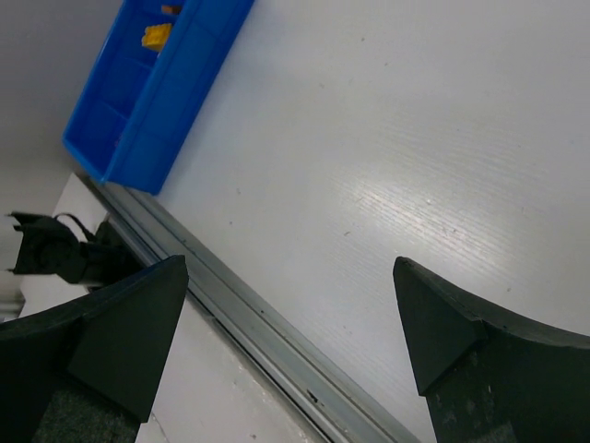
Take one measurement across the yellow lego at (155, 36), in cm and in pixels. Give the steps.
True span ~ 3.8 cm
Edge pixels: (152, 49), (159, 25)
Span in pixels = sqrt((159 - 152)**2 + (49 - 25)**2) = 25 px
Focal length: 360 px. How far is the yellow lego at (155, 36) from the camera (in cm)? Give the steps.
Depth = focal length * true span / span in pixels = 360 * 3.8 / 25 = 54.7 cm
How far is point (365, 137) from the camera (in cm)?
36.4
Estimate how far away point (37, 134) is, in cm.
65.4
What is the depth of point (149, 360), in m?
0.115
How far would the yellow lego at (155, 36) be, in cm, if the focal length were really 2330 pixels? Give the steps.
Depth = focal length * true span / span in pixels = 2330 * 3.8 / 25 = 354.2 cm
